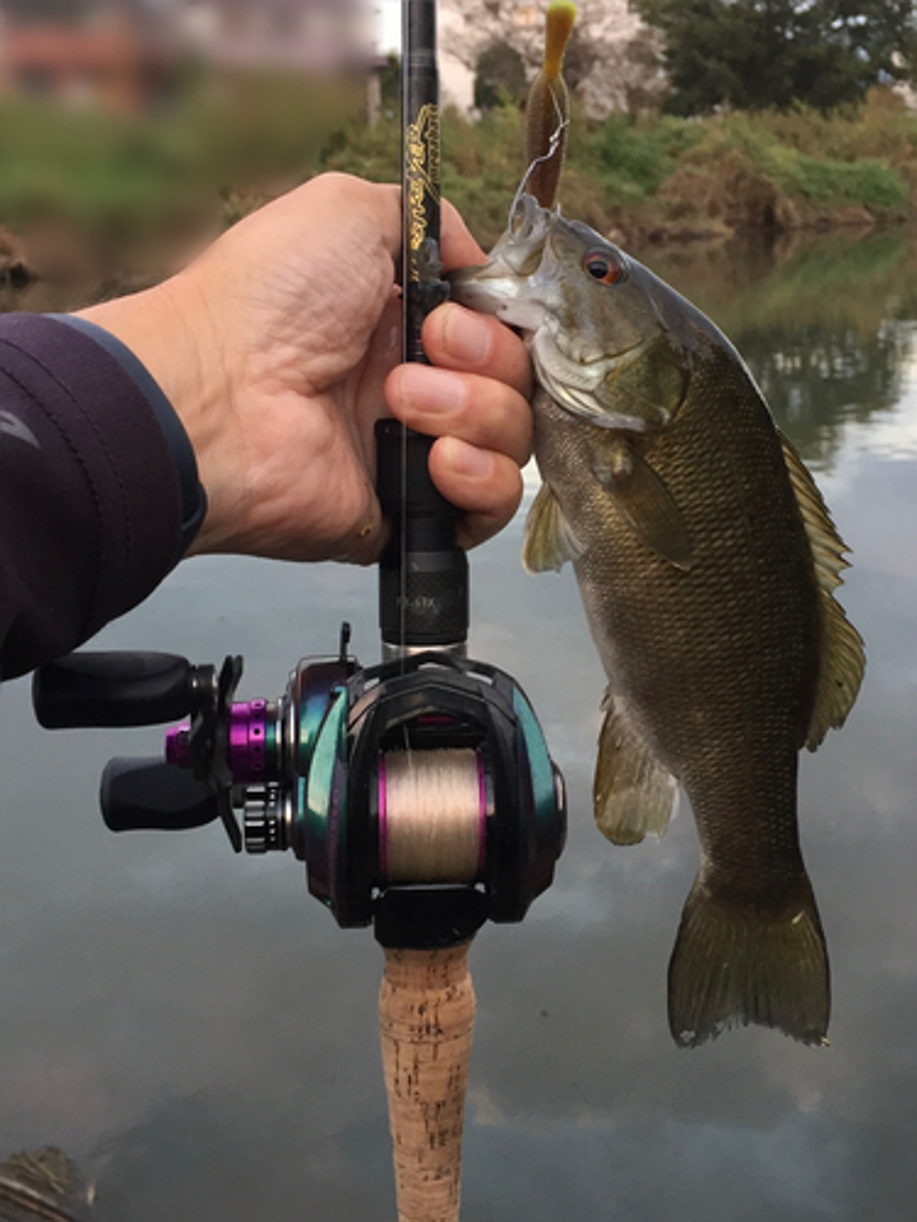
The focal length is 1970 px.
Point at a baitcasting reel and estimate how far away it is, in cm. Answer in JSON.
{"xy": [338, 773], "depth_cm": 39.2}
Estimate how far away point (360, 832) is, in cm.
39.1
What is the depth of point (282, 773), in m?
0.42
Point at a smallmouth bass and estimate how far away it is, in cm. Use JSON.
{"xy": [685, 600], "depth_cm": 42.7}
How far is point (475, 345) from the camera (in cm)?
41.8
